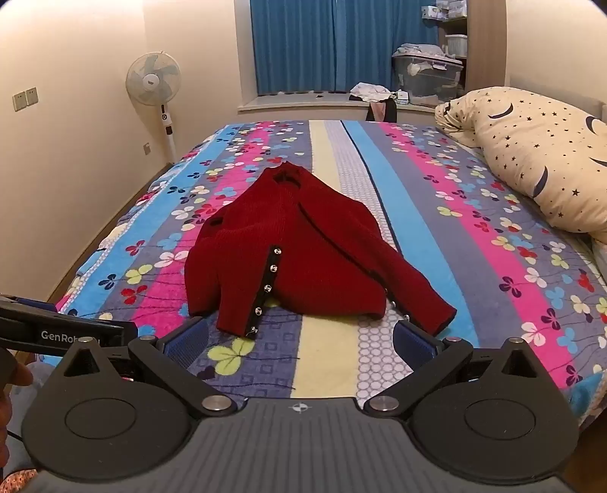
estimated 3D distance, the spot at column 200, row 55 to the spot at column 462, row 208 (feet): 7.1
the spot at column 200, row 55 depth from viewpoint (feet): 5.7
Distance (the spot at column 389, row 129, the spot at column 393, row 75) (feet): 4.4
the spot at column 462, row 208 depth (feet): 2.6
the spot at column 328, row 225 z distance from camera (feet): 2.1
